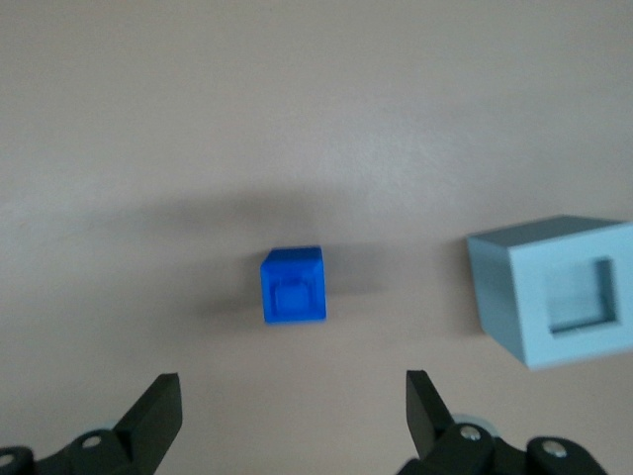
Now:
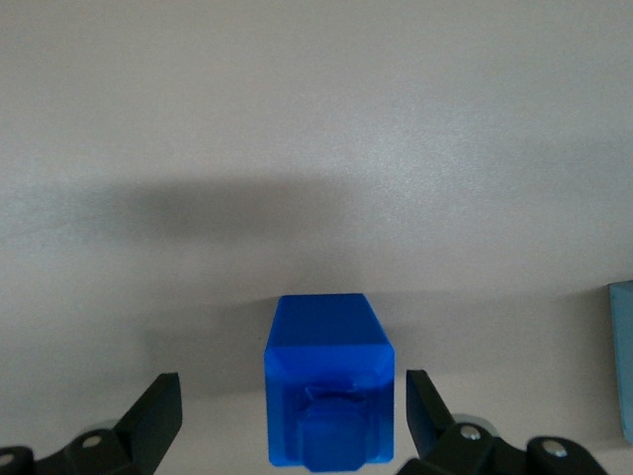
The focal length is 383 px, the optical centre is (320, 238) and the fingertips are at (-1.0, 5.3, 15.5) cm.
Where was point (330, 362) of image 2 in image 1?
[292, 267]
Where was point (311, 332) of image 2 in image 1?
[284, 257]
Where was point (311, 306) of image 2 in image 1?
[287, 251]
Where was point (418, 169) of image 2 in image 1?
[348, 172]
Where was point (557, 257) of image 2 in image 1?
[433, 220]
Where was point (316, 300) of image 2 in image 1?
[291, 249]
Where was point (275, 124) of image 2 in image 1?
[263, 149]
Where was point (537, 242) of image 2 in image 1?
[421, 212]
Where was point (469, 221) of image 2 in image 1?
[379, 201]
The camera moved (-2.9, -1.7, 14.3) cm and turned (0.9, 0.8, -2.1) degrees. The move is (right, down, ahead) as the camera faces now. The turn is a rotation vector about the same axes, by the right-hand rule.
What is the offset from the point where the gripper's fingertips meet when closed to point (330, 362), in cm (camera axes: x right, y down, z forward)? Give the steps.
In image 1: (292, 267)
Lens distortion: small
Without the rotation = (292, 267) rotated by (-0.9, -0.8, 2.1) degrees = (285, 272)
Parallax in y = 272 − 362 = -90 px
Pixels from centre = 272 − 238 = 34 px
Depth = (focal length × move down − pixels from centre × move ahead) ÷ parallax = (383 × (-1.7) − 34 × 14.3) ÷ (-90) = (-651.1 − 486.2) ÷ (-90) = -1137.3 ÷ (-90) = 12.6 cm
Right of the camera = (x − centre x) × depth ÷ focal length = (330 − 320) × 12.6 ÷ 383 = 0.3 cm
Down from the camera = (y − centre y) × depth ÷ focal length = (362 − 238) × 12.6 ÷ 383 = 4.1 cm
Offset = (right, down, depth) − fingertips = (0.3, 4.1, 12.6) − (-1.0, 5.3, 15.5) = (1.3, -1.2, -2.9) cm
Between the fingers? maybe
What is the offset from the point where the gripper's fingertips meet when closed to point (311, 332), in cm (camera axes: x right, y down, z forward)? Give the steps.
In image 1: (284, 257)
Lens distortion: small
Without the rotation = (284, 257) rotated by (-0.9, -0.8, 2.1) degrees = (278, 262)
Parallax in y = 262 − 332 = -70 px
Pixels from centre = 262 − 238 = 24 px
Depth = (focal length × move down − pixels from centre × move ahead) ÷ parallax = (383 × (-1.7) − 24 × 14.3) ÷ (-70) = (-651.1 − 343.2) ÷ (-70) = -994.3 ÷ (-70) = 14.2 cm
Right of the camera = (x − centre x) × depth ÷ focal length = (311 − 320) × 14.2 ÷ 383 = -0.3 cm
Down from the camera = (y − centre y) × depth ÷ focal length = (332 − 238) × 14.2 ÷ 383 = 3.5 cm
Offset = (right, down, depth) − fingertips = (-0.3, 3.5, 14.2) − (-1.0, 5.3, 15.5) = (0.7, -1.8, -1.3) cm
Between the fingers? no
